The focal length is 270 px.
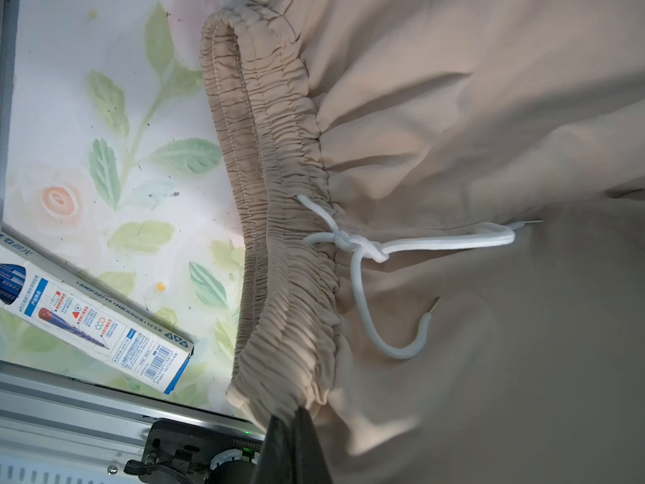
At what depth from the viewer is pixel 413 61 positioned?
17.2 cm

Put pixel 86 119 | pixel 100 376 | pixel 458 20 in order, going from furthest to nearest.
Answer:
pixel 100 376, pixel 86 119, pixel 458 20

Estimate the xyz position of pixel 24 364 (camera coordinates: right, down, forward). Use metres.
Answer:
(-0.271, 0.103, 0.207)

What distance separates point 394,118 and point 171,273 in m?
0.20

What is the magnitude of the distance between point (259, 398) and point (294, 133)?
0.13 m

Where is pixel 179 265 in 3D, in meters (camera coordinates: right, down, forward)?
(-0.125, 0.019, 0.222)

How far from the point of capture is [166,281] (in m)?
0.22

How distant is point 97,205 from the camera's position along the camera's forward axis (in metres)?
0.20

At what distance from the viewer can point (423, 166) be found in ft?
0.61

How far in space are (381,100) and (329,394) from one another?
0.16 meters

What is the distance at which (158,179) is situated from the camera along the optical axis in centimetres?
20.6

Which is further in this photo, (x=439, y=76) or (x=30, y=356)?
(x=30, y=356)

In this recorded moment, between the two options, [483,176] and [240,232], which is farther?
[240,232]

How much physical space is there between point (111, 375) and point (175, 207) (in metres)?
0.16

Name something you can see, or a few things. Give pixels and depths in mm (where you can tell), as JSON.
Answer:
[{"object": "pencil box", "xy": [62, 305], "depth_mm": 191}, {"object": "white drawstring", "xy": [372, 251]}]

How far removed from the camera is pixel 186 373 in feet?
0.79

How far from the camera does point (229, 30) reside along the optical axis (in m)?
0.16

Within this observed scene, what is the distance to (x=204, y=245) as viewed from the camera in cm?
22.4
